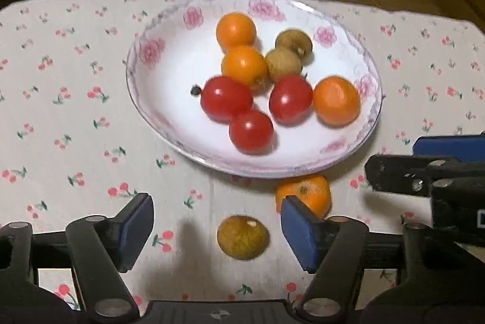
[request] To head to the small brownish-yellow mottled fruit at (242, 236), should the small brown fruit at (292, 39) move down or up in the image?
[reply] down
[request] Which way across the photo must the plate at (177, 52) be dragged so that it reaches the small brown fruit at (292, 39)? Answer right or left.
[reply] right
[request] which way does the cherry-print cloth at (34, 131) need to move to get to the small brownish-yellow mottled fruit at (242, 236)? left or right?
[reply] right
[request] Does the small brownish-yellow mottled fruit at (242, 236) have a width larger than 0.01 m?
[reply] yes
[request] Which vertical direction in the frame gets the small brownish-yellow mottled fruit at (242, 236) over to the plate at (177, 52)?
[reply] up
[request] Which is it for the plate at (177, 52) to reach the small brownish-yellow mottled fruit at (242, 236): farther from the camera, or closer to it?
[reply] closer
